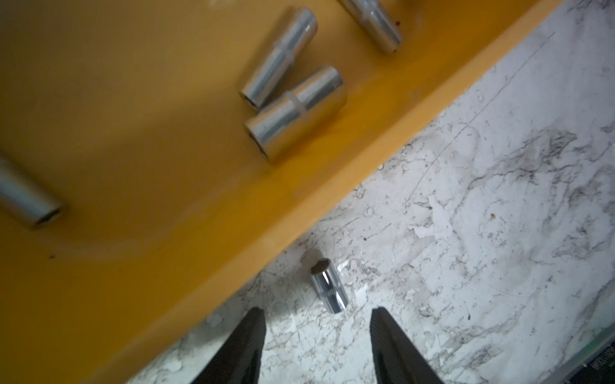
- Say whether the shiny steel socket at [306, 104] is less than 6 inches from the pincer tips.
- yes
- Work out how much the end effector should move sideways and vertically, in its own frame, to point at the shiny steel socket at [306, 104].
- 0.1 inches left and 3.1 inches up
